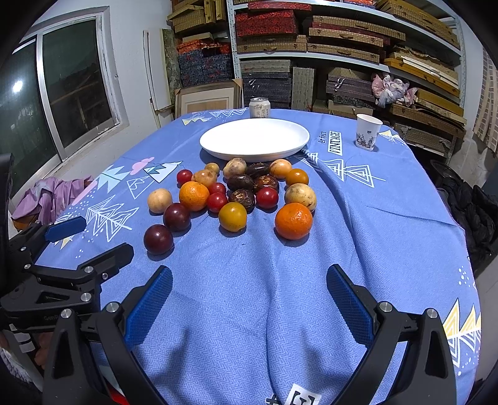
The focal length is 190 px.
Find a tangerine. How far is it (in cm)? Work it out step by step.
Pixel: (294, 218)
Edge pixels: (276, 213), (310, 229)
Apparent span = sqrt((310 - 276)**2 + (229 - 213)**2) = 38 px
True span ~ 4.4 cm
Depth = focal length * true span / apparent span = 190 * 4.4 / 38 = 22.0 cm
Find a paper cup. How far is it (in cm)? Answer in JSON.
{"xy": [369, 125], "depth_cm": 35.9}
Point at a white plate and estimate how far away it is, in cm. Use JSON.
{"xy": [253, 140], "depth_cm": 45.7}
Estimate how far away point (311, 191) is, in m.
0.243
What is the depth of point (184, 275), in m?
0.207
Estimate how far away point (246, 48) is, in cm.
105.1
